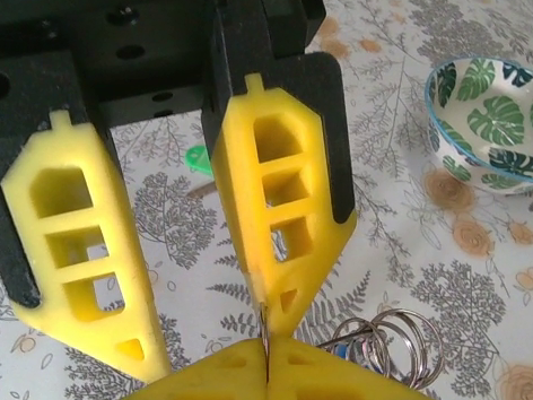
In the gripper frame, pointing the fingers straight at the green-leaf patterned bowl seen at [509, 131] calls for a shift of 0.201m to the right and 0.032m down.
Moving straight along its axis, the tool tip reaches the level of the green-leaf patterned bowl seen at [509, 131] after 0.268m.
